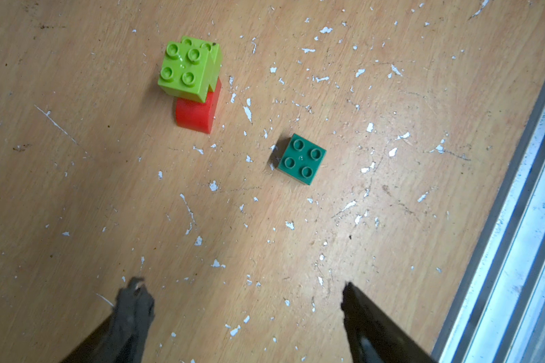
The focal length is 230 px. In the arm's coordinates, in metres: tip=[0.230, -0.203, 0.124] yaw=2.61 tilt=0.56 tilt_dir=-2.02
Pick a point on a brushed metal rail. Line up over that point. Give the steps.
Brushed metal rail: pixel (508, 244)
Going straight down, the gripper lands at: (248, 238)
Offset right in the picture ≈ 0.230 m
Offset up in the picture ≈ -0.002 m
Picture right, in the arm's axes = (cos(yaw), sin(yaw)) = (cos(2.61), sin(2.61)) = (-0.862, 0.507)
Picture up, in the arm's axes = (-sin(yaw), cos(yaw)) = (-0.507, -0.862)
Move = offset right × picture right + offset up × picture up = 0.230 × (-0.862, 0.507) + (-0.002) × (-0.507, -0.862) = (-0.197, 0.118) m
New position = tip + move = (0.230, -0.203) + (-0.197, 0.118) = (0.033, -0.085) m
Length of the move = √((-0.197)² + 0.118²) = 0.230 m
Lined up before moving (within 0.02 m)? 0.230 ≥ 0.02, so no
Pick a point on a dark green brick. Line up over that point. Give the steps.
Dark green brick: pixel (301, 159)
Going straight down, the gripper lands at: (248, 238)
Offset right in the picture ≈ 0.046 m
Offset up in the picture ≈ 0.068 m
Picture right, in the arm's axes = (cos(yaw), sin(yaw)) = (cos(2.61), sin(2.61)) = (-0.862, 0.507)
Picture up, in the arm's axes = (-sin(yaw), cos(yaw)) = (-0.507, -0.862)
Move = offset right × picture right + offset up × picture up = 0.046 × (-0.862, 0.507) + 0.068 × (-0.507, -0.862) = (-0.074, -0.035) m
New position = tip + move = (0.230, -0.203) + (-0.074, -0.035) = (0.156, -0.238) m
Length of the move = √((-0.074)² + (-0.035)²) = 0.082 m
Lined up before moving (within 0.02 m)? 0.082 ≥ 0.02, so no
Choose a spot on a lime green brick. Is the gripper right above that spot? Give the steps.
Lime green brick: pixel (187, 67)
Going straight down, the gripper lands at: (248, 238)
Offset right in the picture ≈ -0.042 m
Offset up in the picture ≈ 0.125 m
Picture right, in the arm's axes = (cos(yaw), sin(yaw)) = (cos(2.61), sin(2.61)) = (-0.862, 0.507)
Picture up, in the arm's axes = (-sin(yaw), cos(yaw)) = (-0.507, -0.862)
Move = offset right × picture right + offset up × picture up = -0.042 × (-0.862, 0.507) + 0.125 × (-0.507, -0.862) = (-0.027, -0.129) m
New position = tip + move = (0.230, -0.203) + (-0.027, -0.129) = (0.203, -0.332) m
Length of the move = √((-0.027)² + (-0.129)²) = 0.132 m
Lined up (within 0.02 m)? 0.132 ≥ 0.02, so no
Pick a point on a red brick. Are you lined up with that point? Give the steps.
Red brick: pixel (195, 113)
Going straight down, the gripper lands at: (248, 238)
Offset right in the picture ≈ -0.046 m
Offset up in the picture ≈ 0.105 m
Picture right, in the arm's axes = (cos(yaw), sin(yaw)) = (cos(2.61), sin(2.61)) = (-0.862, 0.507)
Picture up, in the arm's axes = (-sin(yaw), cos(yaw)) = (-0.507, -0.862)
Move = offset right × picture right + offset up × picture up = -0.046 × (-0.862, 0.507) + 0.105 × (-0.507, -0.862) = (-0.014, -0.114) m
New position = tip + move = (0.230, -0.203) + (-0.014, -0.114) = (0.216, -0.317) m
Length of the move = √((-0.014)² + (-0.114)²) = 0.115 m
Lined up (within 0.02 m)? 0.115 ≥ 0.02, so no
